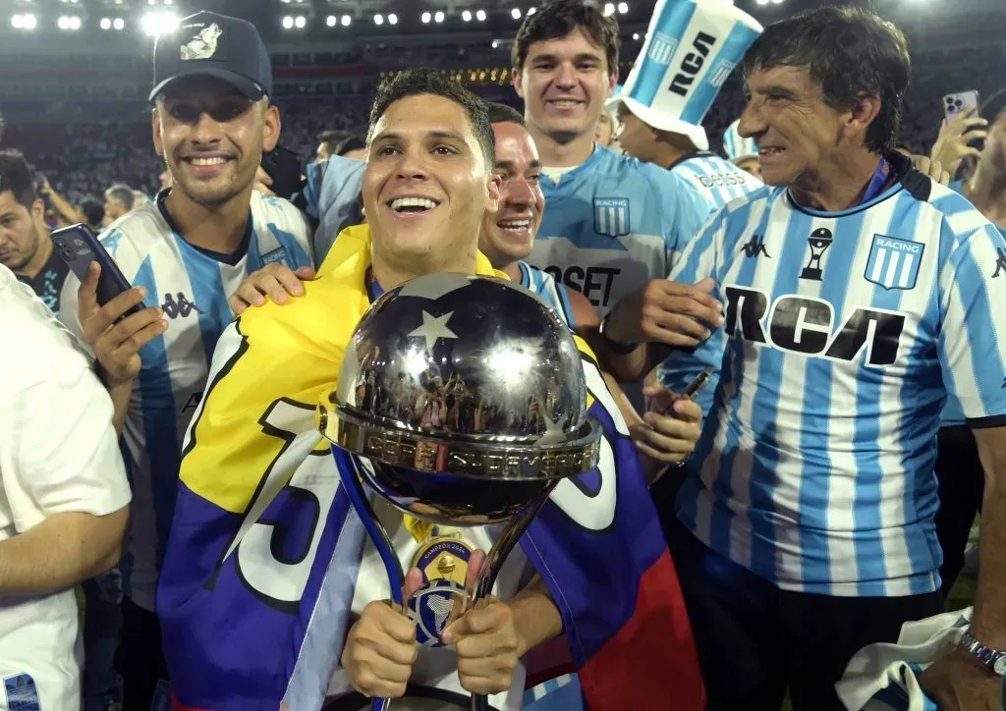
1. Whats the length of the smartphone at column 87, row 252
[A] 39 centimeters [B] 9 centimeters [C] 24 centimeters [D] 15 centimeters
D
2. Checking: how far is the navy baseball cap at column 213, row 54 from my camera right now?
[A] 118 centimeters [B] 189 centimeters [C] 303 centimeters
B
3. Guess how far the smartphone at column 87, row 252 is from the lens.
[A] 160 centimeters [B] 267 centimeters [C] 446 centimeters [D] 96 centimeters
A
